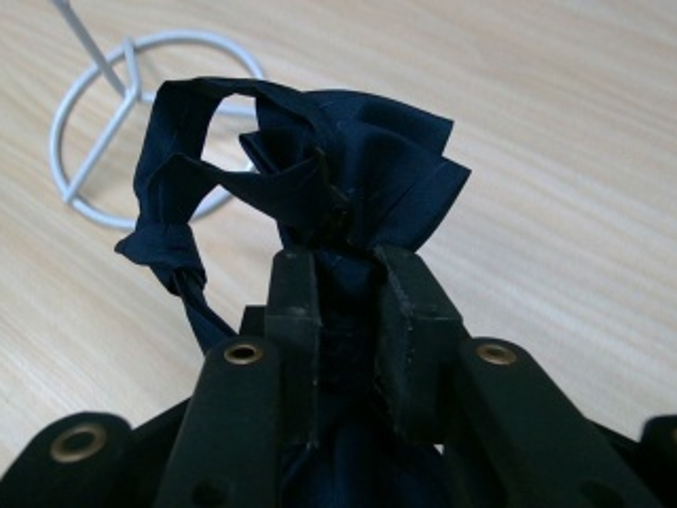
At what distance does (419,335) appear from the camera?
0.246 ft

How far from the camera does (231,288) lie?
0.229 metres

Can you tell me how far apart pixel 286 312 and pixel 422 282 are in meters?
0.026

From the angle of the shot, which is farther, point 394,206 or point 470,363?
point 394,206

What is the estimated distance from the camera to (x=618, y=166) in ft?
0.800

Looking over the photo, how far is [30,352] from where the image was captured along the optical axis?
22.2 centimetres

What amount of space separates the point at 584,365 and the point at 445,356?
0.165 metres

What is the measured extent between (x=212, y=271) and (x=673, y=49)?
280 millimetres

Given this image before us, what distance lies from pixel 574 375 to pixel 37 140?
12.56 inches

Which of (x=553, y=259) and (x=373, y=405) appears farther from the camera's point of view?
(x=553, y=259)

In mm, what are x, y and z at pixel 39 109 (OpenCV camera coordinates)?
(-190, -92, 277)

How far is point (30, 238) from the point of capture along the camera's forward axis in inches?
9.63

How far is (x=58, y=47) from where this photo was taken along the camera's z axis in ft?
0.965

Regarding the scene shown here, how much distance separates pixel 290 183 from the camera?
0.099 meters

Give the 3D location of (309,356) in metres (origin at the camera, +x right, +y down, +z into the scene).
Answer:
(-0.005, 0.017, 0.076)

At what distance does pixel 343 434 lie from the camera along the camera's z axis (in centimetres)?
9.2

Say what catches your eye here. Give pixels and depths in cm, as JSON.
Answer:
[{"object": "dark navy cloth strap", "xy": [301, 180], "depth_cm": 9.9}]
